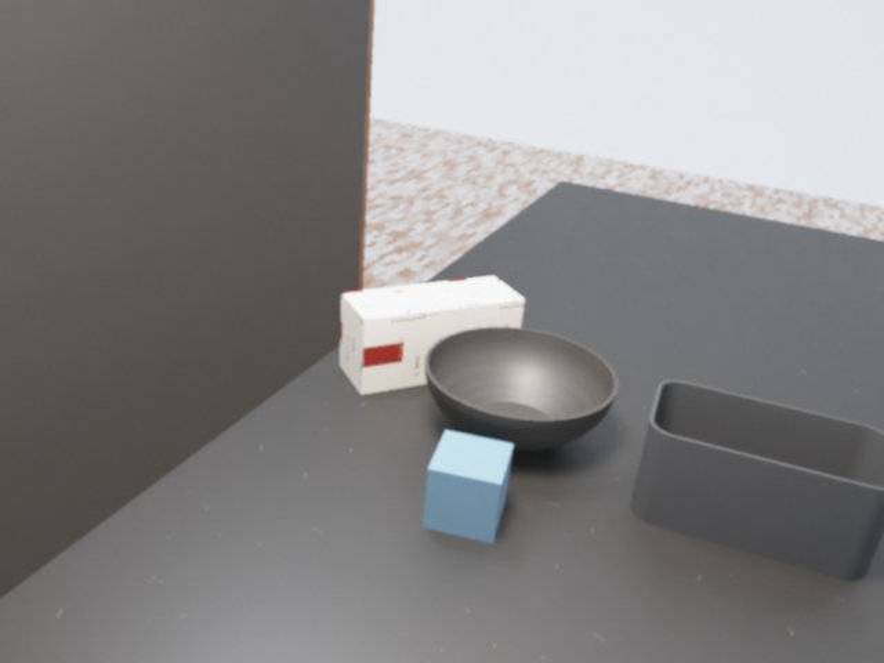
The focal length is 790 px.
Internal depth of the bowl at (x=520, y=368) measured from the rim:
4 cm
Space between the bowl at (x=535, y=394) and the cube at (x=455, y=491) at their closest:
2 cm
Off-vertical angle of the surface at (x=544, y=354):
23 degrees
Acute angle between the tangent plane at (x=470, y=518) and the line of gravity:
0 degrees
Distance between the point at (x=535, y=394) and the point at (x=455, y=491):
16 cm
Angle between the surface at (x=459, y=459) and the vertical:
90 degrees
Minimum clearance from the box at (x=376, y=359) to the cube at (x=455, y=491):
12 cm
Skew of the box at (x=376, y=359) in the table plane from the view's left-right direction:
26 degrees
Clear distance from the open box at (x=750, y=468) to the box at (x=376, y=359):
14 cm
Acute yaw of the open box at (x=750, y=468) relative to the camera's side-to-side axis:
21 degrees
